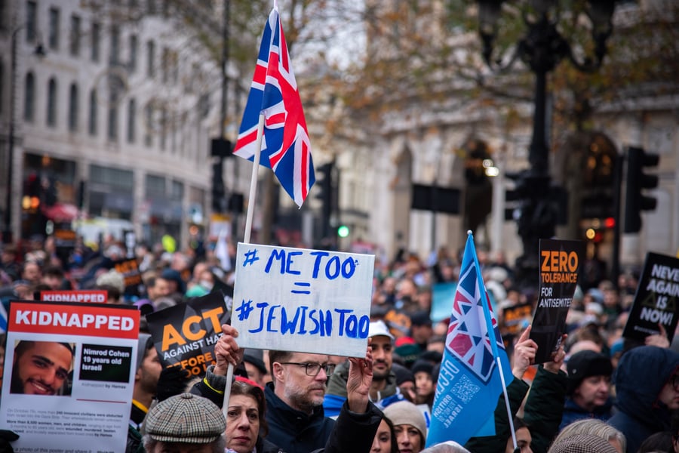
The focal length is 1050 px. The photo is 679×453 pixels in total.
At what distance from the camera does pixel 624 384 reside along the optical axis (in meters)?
6.33

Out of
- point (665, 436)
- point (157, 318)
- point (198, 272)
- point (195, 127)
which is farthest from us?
point (195, 127)

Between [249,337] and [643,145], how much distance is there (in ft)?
94.0

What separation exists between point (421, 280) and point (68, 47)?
35080mm

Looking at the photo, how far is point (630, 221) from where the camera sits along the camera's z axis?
1279 cm

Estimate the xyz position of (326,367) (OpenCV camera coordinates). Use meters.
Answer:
(-0.07, 0.75, 5.58)

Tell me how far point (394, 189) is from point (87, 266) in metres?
26.2

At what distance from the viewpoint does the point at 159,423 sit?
4.11m

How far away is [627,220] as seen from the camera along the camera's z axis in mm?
12820

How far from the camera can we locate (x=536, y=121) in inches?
559

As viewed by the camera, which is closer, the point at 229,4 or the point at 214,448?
the point at 214,448

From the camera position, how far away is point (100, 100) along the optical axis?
55250 mm

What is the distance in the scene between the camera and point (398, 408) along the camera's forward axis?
21.1ft

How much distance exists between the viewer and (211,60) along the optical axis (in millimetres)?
29172

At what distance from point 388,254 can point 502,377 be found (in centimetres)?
3935

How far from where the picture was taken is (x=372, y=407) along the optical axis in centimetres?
473

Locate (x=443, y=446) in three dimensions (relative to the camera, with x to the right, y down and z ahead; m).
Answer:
(0.45, 0.94, 4.48)

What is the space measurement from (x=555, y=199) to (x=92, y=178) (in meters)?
42.4

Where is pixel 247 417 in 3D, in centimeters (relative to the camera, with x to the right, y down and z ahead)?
(-45, 93, 510)

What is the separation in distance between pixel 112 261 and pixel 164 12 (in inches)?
534

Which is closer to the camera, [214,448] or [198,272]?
[214,448]

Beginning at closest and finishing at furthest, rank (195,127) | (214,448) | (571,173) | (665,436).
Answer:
(214,448)
(665,436)
(571,173)
(195,127)

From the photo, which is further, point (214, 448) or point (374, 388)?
point (374, 388)
